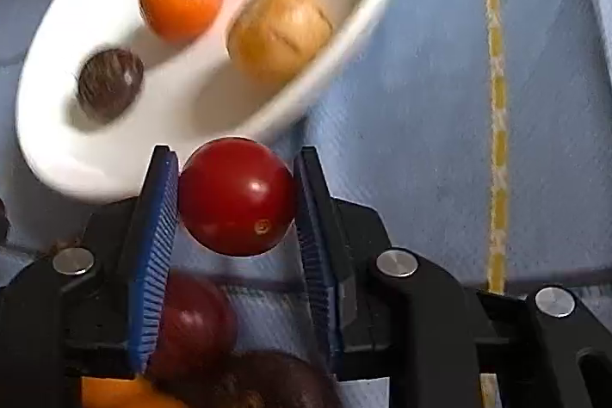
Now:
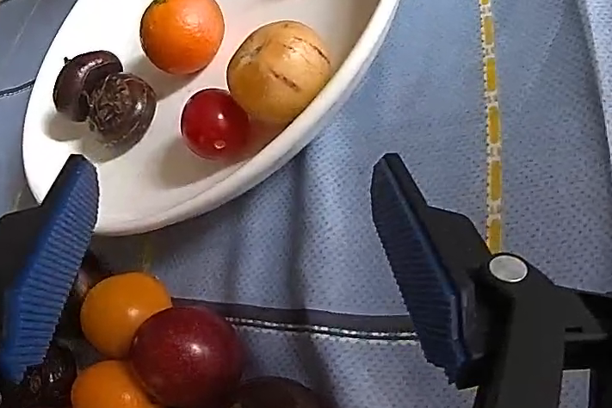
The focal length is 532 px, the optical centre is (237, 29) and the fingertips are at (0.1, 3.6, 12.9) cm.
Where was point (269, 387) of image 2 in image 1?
[264, 359]
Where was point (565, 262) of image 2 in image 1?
[576, 228]
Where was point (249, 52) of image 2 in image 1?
[250, 16]
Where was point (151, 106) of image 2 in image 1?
[139, 77]
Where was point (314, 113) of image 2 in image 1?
[313, 77]
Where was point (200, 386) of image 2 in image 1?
[191, 356]
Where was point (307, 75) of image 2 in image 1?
[309, 38]
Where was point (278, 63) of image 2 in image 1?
[280, 23]
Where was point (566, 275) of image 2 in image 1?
[574, 243]
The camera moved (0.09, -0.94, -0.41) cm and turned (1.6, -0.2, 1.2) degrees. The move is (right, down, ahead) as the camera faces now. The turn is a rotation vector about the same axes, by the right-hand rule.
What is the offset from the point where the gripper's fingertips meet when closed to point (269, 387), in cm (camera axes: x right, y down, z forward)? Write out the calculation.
In image 1: (264, 359)
Lens distortion: too large to triangulate
Depth ~ 13.3 cm
Right of the camera ~ 1.0 cm
Down from the camera ~ 10.8 cm
Offset = (right, down, depth) - fingertips = (1.0, 10.8, 13.3) - (0.1, 3.6, 12.9) = (0.9, 7.2, 0.4) cm
Between the fingers? no
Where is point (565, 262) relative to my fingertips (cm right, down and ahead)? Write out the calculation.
In image 1: (576, 228)
Lens distortion: too large to triangulate
Depth ~ 12.0 cm
Right of the camera ~ 9.4 cm
Down from the camera ~ 6.7 cm
Offset = (right, down, depth) - fingertips = (9.4, 6.7, 12.0) - (0.1, 3.6, 12.9) = (9.3, 3.1, -0.9) cm
Between the fingers? no
